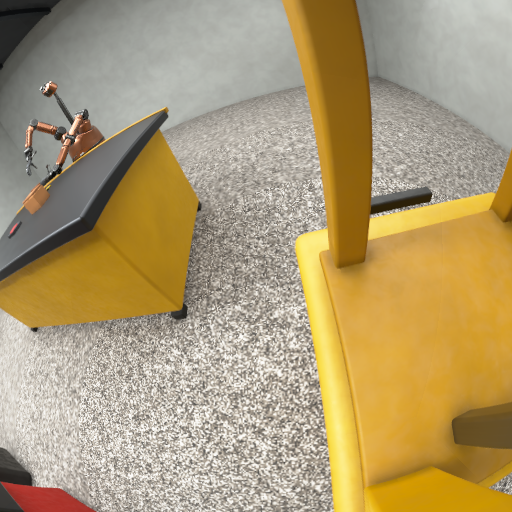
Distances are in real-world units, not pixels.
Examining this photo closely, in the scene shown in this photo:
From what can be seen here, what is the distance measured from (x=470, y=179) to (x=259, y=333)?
195.9 cm

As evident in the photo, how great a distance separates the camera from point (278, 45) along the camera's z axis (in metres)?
3.053

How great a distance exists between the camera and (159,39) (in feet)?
8.952

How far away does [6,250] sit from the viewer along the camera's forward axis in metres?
0.938

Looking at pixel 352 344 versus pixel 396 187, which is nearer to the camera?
pixel 352 344

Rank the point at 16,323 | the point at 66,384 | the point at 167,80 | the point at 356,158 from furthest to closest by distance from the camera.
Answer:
1. the point at 167,80
2. the point at 16,323
3. the point at 66,384
4. the point at 356,158

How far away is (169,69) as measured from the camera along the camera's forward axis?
323.8 cm

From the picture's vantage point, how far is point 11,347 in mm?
1664

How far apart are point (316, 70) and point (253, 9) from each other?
14.959 feet

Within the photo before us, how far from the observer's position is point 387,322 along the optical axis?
43.7 centimetres

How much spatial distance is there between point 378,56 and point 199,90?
3.560 meters

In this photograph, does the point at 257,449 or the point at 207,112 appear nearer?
the point at 257,449

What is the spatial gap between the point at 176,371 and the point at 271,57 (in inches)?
187.49

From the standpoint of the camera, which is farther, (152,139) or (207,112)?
(207,112)

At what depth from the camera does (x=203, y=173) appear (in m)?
2.307

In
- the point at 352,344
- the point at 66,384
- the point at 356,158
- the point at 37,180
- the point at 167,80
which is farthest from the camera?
the point at 37,180

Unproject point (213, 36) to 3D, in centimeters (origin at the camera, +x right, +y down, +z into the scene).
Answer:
(-74.3, -383.5, 284.8)

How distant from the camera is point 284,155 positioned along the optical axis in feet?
6.808

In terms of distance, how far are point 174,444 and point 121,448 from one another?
0.383 metres

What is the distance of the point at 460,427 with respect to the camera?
0.745 ft

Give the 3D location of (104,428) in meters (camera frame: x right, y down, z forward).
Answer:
(-0.904, 1.029, 0.947)

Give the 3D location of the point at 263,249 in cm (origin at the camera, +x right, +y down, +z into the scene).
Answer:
(4.6, -3.9, 144.1)

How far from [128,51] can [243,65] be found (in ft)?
7.305
